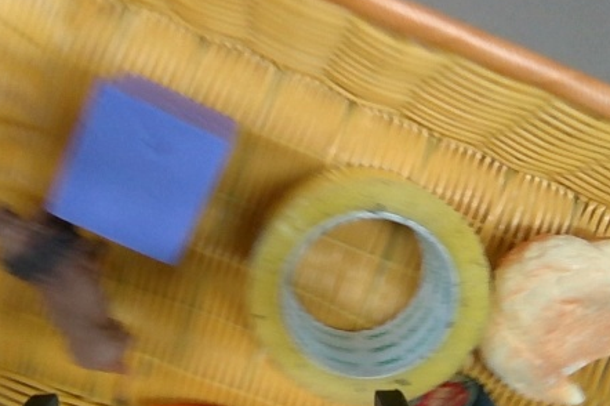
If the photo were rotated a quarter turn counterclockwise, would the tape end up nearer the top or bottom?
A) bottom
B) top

B

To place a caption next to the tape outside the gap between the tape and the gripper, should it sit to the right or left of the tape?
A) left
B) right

B

